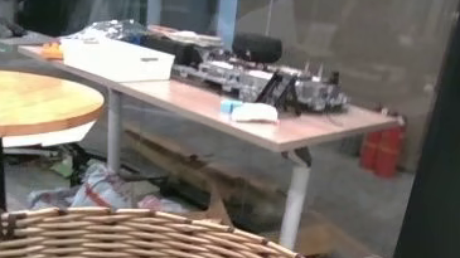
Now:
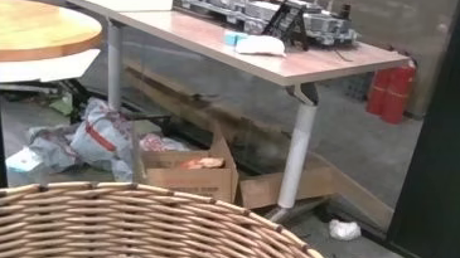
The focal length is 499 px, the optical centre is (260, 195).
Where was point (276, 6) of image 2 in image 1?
[269, 75]
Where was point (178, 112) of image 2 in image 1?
[175, 172]
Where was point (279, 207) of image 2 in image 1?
out of view
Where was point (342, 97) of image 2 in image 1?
[335, 154]
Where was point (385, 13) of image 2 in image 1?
[372, 77]
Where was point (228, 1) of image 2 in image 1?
[223, 71]
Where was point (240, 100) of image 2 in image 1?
[236, 159]
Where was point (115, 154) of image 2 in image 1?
hidden
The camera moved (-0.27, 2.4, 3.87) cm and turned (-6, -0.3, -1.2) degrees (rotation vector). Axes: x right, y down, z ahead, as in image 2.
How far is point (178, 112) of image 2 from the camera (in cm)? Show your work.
Match in image 1: (175, 172)
Lens distortion: small
With the camera's turn undone = (175, 172) rotated by (6, 0.3, 1.2) degrees = (178, 117)
Parallax in y = 117 - 112 = 5 px, too small to triangulate
Depth ~ 263.4 cm
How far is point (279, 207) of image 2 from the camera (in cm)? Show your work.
Match in image 1: out of view, so can't triangulate
Depth ~ 178.6 cm
